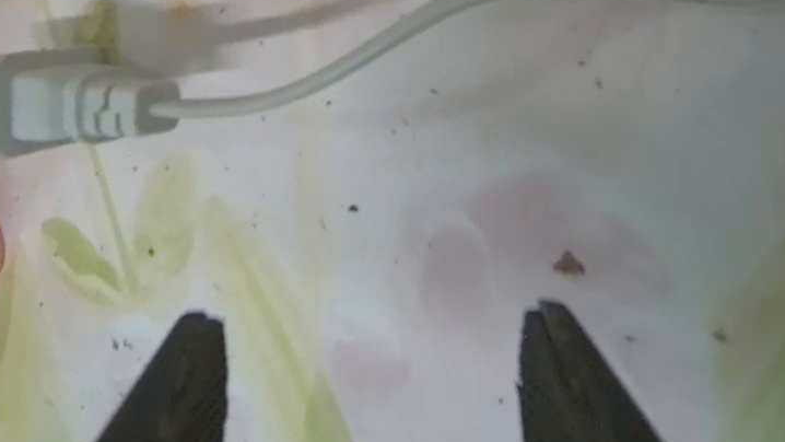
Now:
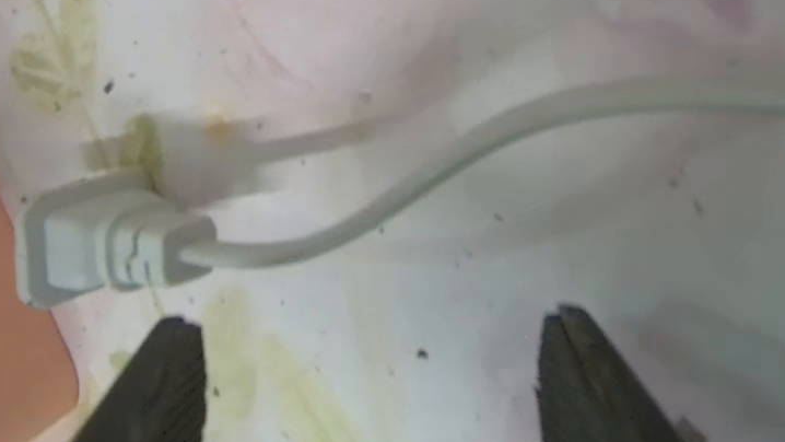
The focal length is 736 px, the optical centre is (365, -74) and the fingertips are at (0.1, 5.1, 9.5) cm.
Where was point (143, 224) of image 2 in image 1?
[114, 83]
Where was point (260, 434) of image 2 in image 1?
[191, 287]
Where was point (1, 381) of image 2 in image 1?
out of view
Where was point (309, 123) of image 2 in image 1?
[271, 8]
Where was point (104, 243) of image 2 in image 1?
[73, 99]
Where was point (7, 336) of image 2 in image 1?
out of view
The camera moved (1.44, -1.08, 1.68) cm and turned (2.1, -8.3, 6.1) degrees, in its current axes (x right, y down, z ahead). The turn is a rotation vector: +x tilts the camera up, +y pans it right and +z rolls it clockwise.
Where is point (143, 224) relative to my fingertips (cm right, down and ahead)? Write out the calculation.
Match in image 1: (114, 83)
Lens distortion: small
Corrected for the turn = (114, 83) rotated by (-2.1, 8.3, -6.1) degrees = (245, 125)
Shift in x = 245 - 143 = 102 px
Pixels from centre = 245 - 365 = -120 px
Depth = (focal length × move right - pixels from centre × move ahead) / shift = (736 × 1.44 - (-120) × 1.68) / 102 = (1059.84 - (-201.6)) / 102 = 1261.44 / 102 = 12.4 cm
Right of the camera ≈ -3.7 cm
Down from the camera ≈ 4.7 cm
Offset = (right, down, depth) - fingertips = (-3.7, 4.7, 12.4) - (0.1, 5.1, 9.5) = (-3.8, -0.4, 2.9) cm
Would the fingertips close on that exact spot? no
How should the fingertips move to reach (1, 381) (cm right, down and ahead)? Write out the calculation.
Match in image 1: out of view, so can't triangulate
Depth by eye ≈ 16.6 cm
Right of the camera ≈ -8.2 cm
Down from the camera ≈ 9.6 cm
Offset = (right, down, depth) - fingertips = (-8.2, 9.6, 16.6) - (0.1, 5.1, 9.5) = (-8.3, 4.5, 7.1) cm
Would the fingertips close on that exact spot? no
